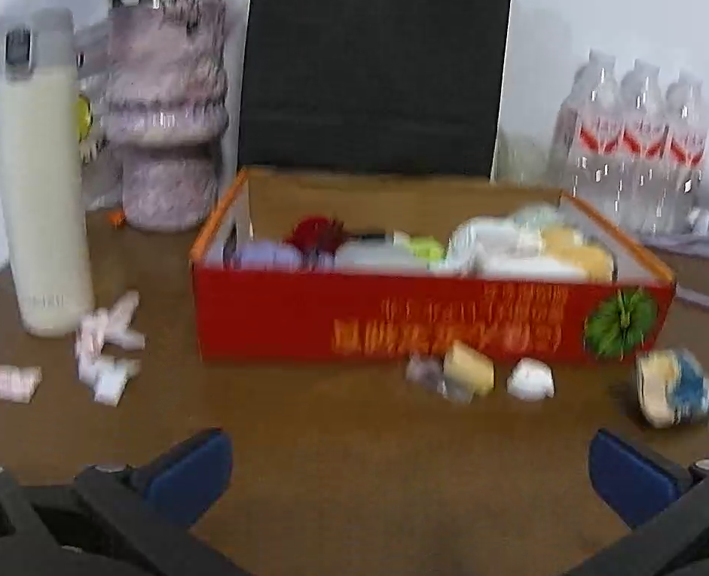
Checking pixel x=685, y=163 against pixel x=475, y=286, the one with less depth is pixel x=475, y=286.
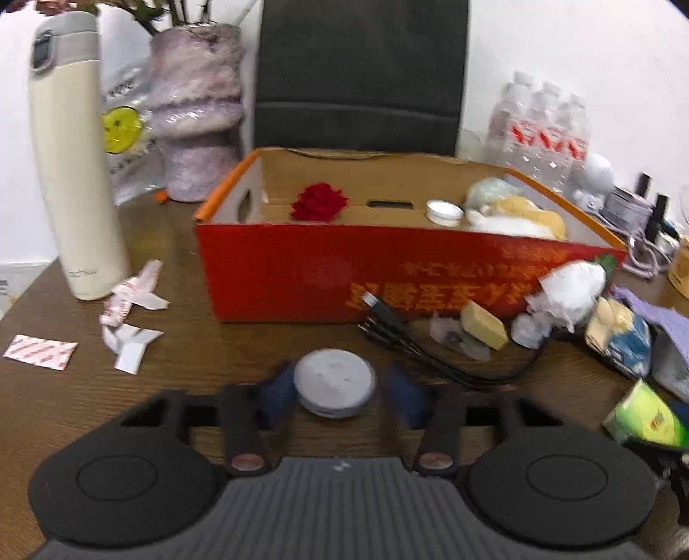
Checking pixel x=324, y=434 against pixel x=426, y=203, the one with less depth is pixel x=324, y=434.
